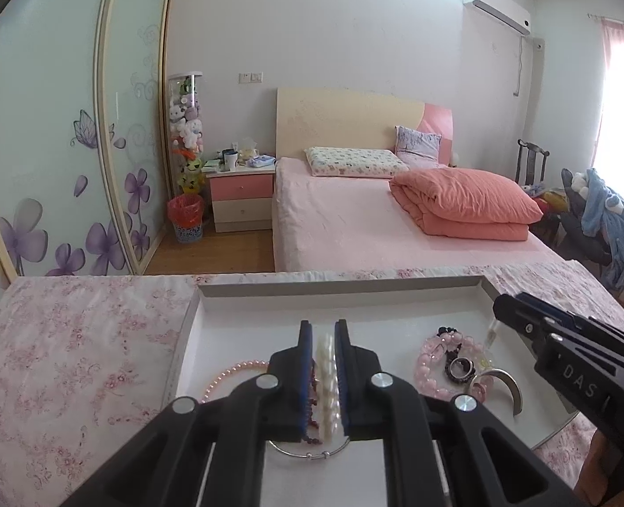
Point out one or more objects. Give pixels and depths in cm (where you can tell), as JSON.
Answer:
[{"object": "thin silver bangle", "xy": [310, 455]}, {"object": "white pearl necklace", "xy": [331, 383]}, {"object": "pink bead necklace", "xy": [231, 372]}, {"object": "white tray", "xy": [346, 290], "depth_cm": 27.0}, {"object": "dark red bead strand", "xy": [311, 404]}, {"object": "bed", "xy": [368, 222], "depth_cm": 116.4}]

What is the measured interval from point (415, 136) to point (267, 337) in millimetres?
2089

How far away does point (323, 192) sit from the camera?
4.707 feet

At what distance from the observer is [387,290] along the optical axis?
275mm

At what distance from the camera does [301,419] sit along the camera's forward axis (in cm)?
6.6

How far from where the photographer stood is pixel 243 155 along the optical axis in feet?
6.031

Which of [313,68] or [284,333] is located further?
[313,68]

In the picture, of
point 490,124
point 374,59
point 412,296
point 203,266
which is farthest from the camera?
point 490,124

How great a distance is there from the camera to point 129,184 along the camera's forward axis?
1.299m

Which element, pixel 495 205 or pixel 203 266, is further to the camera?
pixel 203 266

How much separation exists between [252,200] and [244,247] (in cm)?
33.2

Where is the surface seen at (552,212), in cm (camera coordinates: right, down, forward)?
(190.5, -35.0, 150.7)

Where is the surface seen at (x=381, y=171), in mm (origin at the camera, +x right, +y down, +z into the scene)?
(440, -530, 1655)

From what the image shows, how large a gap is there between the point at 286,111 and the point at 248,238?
968 millimetres

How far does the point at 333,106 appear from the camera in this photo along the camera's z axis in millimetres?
1818

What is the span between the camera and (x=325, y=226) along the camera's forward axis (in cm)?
111.0

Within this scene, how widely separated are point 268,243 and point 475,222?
1272mm

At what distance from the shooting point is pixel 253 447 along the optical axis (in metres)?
0.051
